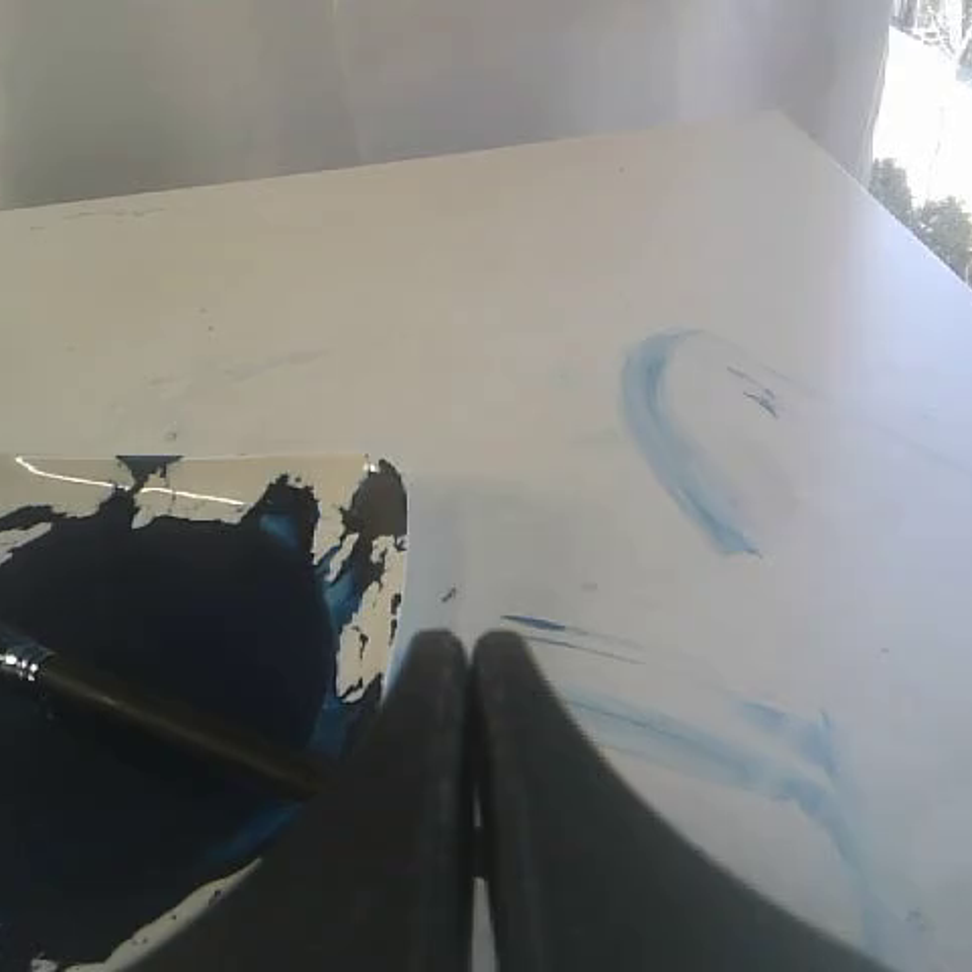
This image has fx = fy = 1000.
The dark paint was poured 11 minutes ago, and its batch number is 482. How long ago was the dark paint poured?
The dark paint was poured 11 minutes ago.
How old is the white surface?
Can't tell from the photo.
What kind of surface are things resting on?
They are on a flat white surface with smears and marks on it.
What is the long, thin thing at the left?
It is a thin dark rod with a shiny metallic part, like the handle of a paintbrush.
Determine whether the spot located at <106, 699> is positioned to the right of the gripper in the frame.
nope
